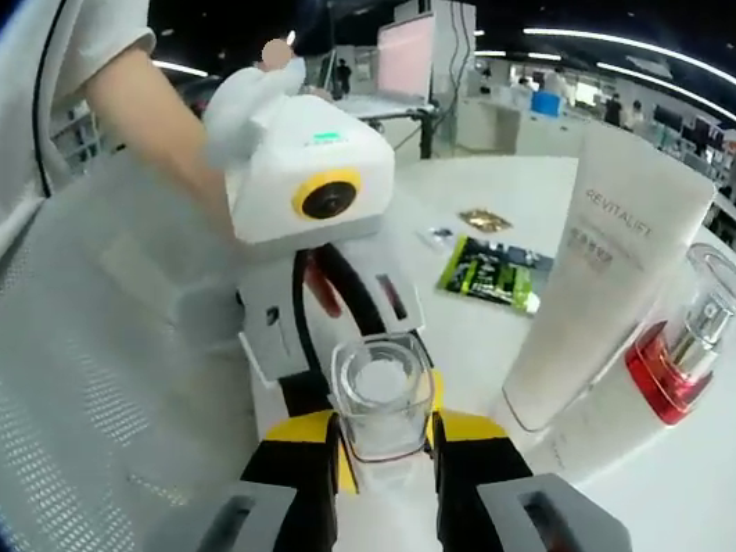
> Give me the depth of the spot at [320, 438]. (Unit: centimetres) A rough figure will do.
About 9 cm.
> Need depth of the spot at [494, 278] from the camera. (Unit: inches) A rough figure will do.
Roughly 12 in from the viewpoint.
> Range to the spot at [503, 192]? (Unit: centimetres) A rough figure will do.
Its depth is about 50 cm.
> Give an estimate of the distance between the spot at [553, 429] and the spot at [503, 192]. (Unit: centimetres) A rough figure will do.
I'd say 48 cm.
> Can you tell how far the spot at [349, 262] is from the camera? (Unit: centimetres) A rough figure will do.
Roughly 16 cm.
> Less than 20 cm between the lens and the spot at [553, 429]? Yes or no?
Yes
